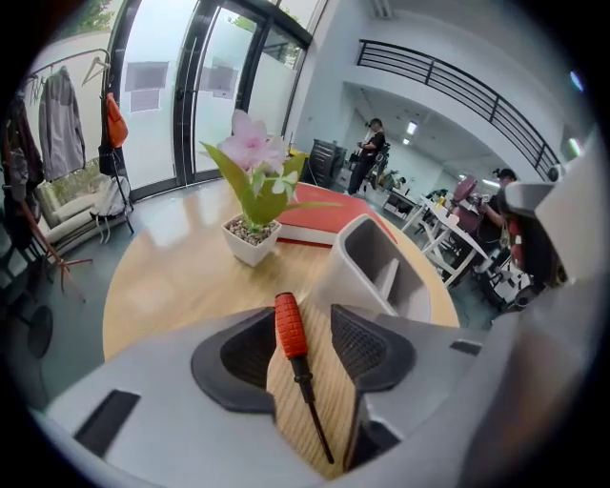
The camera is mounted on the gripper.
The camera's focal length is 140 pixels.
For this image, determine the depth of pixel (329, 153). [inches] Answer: 88.7 in from the camera.
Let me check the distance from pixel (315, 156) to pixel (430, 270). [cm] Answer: The distance is about 263.8 cm.
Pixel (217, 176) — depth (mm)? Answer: Depth: 1821 mm.
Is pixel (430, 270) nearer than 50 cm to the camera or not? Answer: Yes
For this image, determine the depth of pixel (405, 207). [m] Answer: Around 2.722 m.
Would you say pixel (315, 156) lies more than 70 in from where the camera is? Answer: Yes
